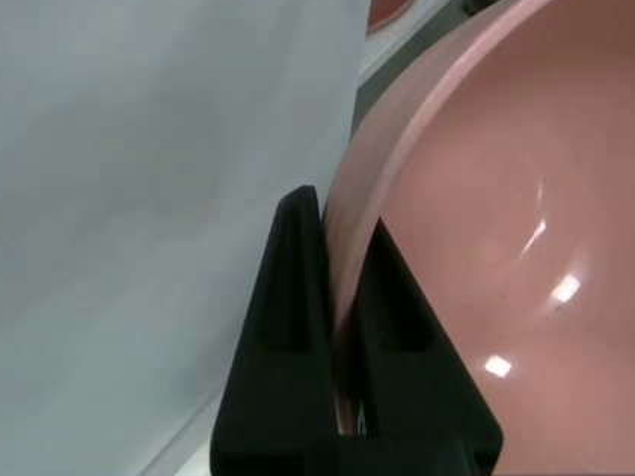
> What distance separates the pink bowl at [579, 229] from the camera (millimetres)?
roughly 161 millimetres
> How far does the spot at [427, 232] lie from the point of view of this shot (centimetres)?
roughly 14.4 centimetres
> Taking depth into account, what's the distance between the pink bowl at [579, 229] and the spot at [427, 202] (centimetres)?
roughly 5.7 centimetres
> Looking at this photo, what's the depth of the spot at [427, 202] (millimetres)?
roughly 140 millimetres
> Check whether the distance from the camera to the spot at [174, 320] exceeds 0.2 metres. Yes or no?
yes
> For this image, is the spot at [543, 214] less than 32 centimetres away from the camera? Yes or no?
yes
